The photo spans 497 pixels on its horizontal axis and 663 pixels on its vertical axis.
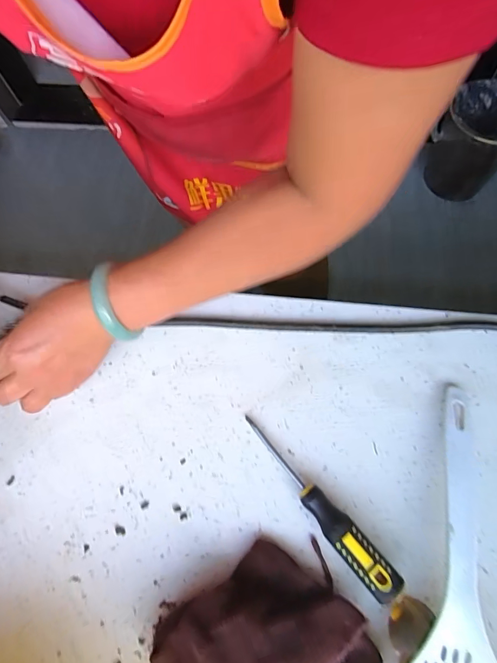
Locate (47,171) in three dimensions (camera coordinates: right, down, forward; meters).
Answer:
(-0.772, -0.616, 1.463)

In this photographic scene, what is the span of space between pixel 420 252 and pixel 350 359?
1.199m

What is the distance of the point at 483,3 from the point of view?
0.136m

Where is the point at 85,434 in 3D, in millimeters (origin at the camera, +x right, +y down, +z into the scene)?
(-146, 92, 342)

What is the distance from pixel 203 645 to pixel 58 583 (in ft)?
0.436

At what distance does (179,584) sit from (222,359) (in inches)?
7.25

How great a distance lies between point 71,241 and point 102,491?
1.301 m

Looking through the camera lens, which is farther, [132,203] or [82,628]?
[132,203]

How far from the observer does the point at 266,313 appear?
1.222 feet

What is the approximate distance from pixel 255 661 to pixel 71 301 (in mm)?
275

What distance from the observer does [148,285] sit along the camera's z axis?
27.7cm

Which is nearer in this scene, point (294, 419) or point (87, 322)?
point (87, 322)

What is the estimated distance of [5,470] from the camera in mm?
336

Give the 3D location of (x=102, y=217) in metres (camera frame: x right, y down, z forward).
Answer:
(-0.542, -0.423, 1.411)

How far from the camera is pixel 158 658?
262mm

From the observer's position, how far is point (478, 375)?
1.129 feet

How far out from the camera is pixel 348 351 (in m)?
0.354

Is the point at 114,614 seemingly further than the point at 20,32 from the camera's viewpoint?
Yes

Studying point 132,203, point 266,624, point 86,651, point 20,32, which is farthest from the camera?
point 132,203

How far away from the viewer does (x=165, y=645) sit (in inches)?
10.38

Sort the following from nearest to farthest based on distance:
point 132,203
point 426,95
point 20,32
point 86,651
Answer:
point 426,95 → point 20,32 → point 86,651 → point 132,203

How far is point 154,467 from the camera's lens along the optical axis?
32.9 cm

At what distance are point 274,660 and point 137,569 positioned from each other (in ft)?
0.402
